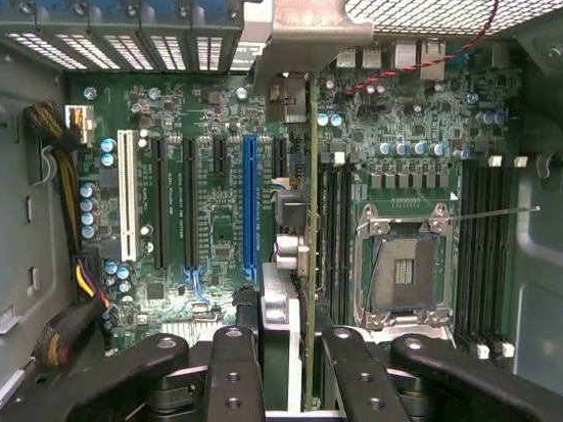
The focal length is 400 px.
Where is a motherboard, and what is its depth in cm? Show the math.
Position in the image: (193, 167)
Edge pixels: (82, 213), (461, 188)
Apparent size = √((461 - 82)² + (213 - 188)²) = 380 px
True size ≈ 27.2 cm
Distance from the camera = focal length · true size / apparent size = 400 · 27.2 / 380 = 28.6 cm
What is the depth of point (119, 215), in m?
0.273
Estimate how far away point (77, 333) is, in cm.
21.3
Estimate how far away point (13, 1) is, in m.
0.153
